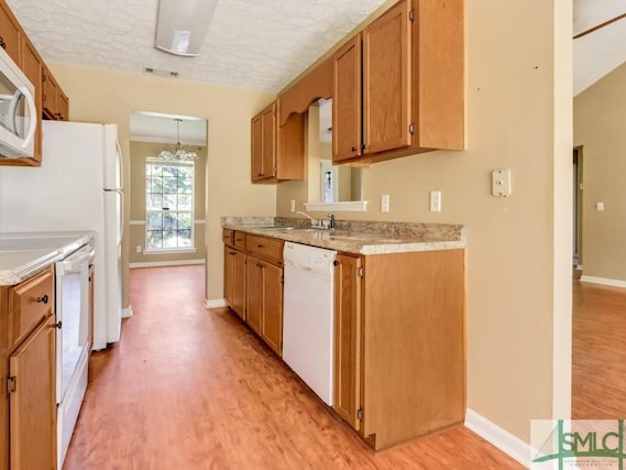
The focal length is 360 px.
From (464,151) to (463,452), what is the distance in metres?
1.38

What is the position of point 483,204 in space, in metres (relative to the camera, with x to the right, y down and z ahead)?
(0.79, -0.14, 1.70)

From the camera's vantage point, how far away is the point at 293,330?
7.09 feet

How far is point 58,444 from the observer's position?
4.38 feet

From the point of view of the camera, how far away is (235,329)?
321 centimetres

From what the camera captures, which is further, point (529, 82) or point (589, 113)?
point (589, 113)

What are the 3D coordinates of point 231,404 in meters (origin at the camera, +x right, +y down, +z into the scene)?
(-0.45, 0.92, 1.95)

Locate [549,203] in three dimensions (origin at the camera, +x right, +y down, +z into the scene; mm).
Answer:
(922, -125, 1451)

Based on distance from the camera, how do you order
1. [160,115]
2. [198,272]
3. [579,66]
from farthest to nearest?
[198,272]
[579,66]
[160,115]

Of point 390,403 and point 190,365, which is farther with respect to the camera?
point 190,365

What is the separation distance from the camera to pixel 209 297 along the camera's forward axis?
3928 mm

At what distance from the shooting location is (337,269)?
171 centimetres

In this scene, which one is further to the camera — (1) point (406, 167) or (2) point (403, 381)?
(1) point (406, 167)

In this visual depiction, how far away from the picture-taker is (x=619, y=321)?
3.39 meters

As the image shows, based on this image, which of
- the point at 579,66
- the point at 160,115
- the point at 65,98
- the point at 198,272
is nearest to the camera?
the point at 65,98

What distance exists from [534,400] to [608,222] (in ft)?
16.3

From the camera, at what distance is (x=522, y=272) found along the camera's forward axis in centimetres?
156

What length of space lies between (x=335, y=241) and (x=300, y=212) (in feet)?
5.86

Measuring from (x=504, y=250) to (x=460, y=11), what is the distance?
1.16 meters

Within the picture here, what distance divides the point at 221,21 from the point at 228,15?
10 centimetres

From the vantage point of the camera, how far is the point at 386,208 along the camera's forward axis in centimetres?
232

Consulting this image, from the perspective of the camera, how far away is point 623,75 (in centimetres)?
487

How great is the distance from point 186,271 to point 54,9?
459 cm
